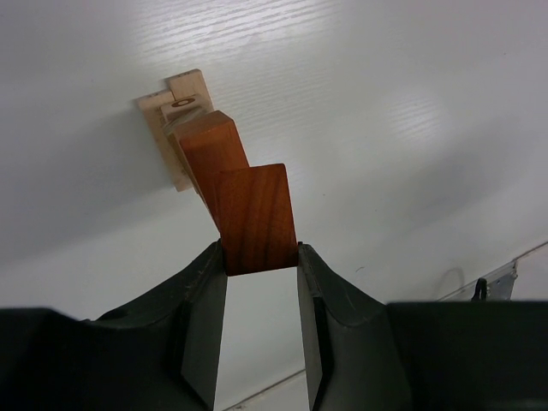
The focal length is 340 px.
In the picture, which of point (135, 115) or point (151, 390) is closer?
point (151, 390)

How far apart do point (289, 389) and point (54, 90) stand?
43.8 cm

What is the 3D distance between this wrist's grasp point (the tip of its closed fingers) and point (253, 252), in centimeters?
1.1

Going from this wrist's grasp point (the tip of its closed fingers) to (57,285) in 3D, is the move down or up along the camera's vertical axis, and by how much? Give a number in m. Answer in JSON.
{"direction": "down", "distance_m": 0.048}

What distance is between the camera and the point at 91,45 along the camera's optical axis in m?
0.22

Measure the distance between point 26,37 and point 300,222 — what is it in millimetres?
258

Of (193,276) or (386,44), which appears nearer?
(193,276)

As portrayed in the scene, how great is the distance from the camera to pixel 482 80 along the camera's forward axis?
1.174ft

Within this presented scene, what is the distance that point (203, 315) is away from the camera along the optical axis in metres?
0.10

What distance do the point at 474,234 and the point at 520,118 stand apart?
0.537 feet

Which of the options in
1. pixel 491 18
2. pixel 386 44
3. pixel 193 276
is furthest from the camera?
pixel 491 18

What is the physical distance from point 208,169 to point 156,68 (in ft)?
0.37

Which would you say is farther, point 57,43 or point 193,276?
point 57,43

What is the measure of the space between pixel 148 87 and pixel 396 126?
9.34 inches

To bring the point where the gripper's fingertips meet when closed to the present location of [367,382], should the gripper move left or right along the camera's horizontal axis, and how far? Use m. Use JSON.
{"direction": "right", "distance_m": 0.020}

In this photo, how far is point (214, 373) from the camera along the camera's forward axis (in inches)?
4.51

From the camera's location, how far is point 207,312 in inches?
4.05

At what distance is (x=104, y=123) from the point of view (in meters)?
0.24

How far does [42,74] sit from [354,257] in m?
0.34

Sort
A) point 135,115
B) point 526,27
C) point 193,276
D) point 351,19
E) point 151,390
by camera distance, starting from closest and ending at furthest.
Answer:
point 151,390, point 193,276, point 135,115, point 351,19, point 526,27

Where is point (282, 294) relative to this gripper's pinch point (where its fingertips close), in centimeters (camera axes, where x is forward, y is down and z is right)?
(23.2, 8.3, 1.2)

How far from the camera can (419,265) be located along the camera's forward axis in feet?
1.50

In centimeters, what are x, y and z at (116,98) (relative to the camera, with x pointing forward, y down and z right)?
(23.5, -7.6, -11.4)

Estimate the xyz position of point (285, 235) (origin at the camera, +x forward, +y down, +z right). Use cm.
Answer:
(14.1, 1.3, 0.3)

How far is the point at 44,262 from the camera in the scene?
265 millimetres

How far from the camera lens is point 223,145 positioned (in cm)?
17.1

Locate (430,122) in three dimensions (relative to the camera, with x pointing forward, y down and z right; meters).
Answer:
(0.356, -0.089, 0.163)
